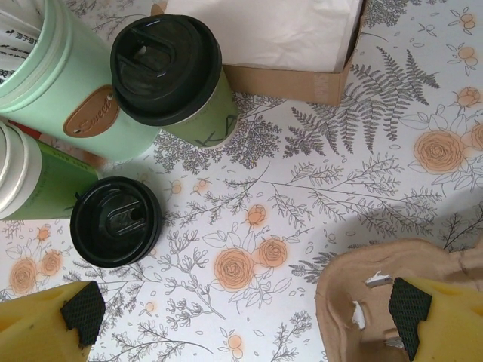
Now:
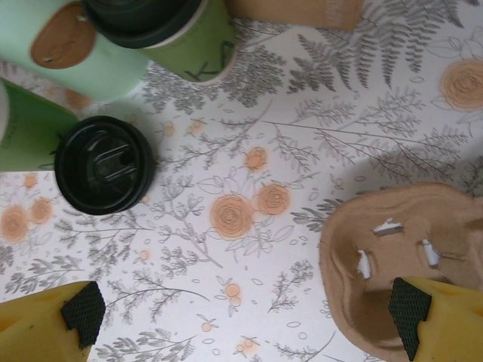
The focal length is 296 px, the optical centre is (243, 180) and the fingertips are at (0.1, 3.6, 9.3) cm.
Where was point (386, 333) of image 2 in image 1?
out of view
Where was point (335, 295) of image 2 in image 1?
[332, 346]
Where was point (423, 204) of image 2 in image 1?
[407, 258]
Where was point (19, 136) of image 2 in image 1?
[45, 194]
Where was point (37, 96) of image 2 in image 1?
[66, 159]
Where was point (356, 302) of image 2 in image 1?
[353, 353]
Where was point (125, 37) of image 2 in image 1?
[149, 118]
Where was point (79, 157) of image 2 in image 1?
[93, 212]
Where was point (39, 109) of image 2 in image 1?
[64, 171]
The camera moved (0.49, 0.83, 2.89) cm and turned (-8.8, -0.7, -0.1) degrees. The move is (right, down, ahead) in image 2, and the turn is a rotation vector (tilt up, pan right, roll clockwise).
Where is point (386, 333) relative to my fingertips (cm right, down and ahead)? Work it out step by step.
In image 1: out of view, so can't triangulate
Depth ≈ 19.4 cm
Right of the camera ≈ 9.5 cm
Down from the camera ≈ 10.2 cm
Offset = (right, down, depth) − fingertips = (9.5, 10.2, 19.4) − (0.1, 3.6, 9.3) = (9.4, 6.6, 10.1) cm
Between the fingers? no
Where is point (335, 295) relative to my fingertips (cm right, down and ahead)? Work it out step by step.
In image 1: (332, 346)
Lens distortion: small
With the camera's turn undone = (332, 346) rotated by (8.8, 0.7, 0.1) degrees = (329, 291)
Parallax in x = 329 − 335 = -6 px, too small to triangulate
Depth ≈ 19.7 cm
Right of the camera = (x − centre x) × depth ÷ focal length = (335 − 243) × 19.7 ÷ 296 = 6.1 cm
Down from the camera = (y − centre y) × depth ÷ focal length = (295 − 180) × 19.7 ÷ 296 = 7.7 cm
Offset = (right, down, depth) − fingertips = (6.1, 7.7, 19.7) − (0.1, 3.6, 9.3) = (6.0, 4.1, 10.4) cm
Between the fingers? no
